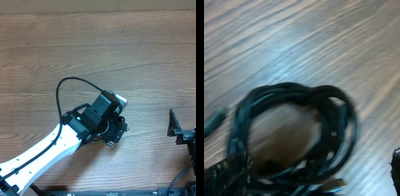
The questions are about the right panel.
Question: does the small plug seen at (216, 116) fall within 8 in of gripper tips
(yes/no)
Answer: yes

